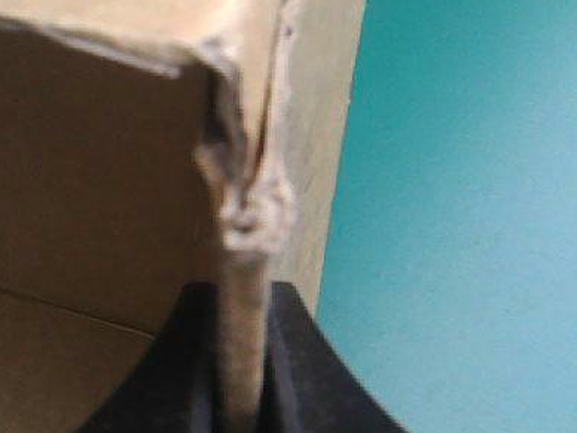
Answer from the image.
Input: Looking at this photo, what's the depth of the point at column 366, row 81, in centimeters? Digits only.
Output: 33.3
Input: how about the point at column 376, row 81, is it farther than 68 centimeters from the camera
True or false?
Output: False
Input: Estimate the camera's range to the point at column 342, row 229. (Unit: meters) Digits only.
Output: 0.292
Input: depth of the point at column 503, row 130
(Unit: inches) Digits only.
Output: 12.6
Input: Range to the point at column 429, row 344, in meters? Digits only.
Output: 0.270
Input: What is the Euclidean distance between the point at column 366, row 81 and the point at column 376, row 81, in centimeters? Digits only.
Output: 0.5
